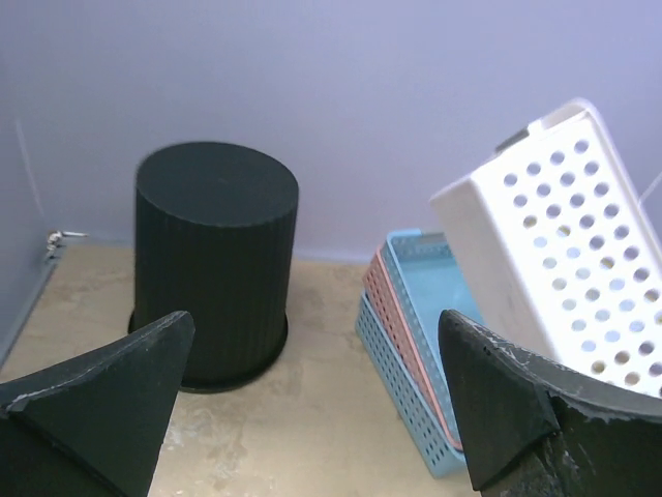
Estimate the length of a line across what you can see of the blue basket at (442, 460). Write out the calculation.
Actual span ≈ 26.7 cm
Edges: (357, 316), (451, 472)
Apparent span = √((451 − 357)² + (472 − 316)²) = 182 px
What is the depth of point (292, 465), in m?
0.506
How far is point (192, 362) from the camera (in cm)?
52.0
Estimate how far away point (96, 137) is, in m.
0.624
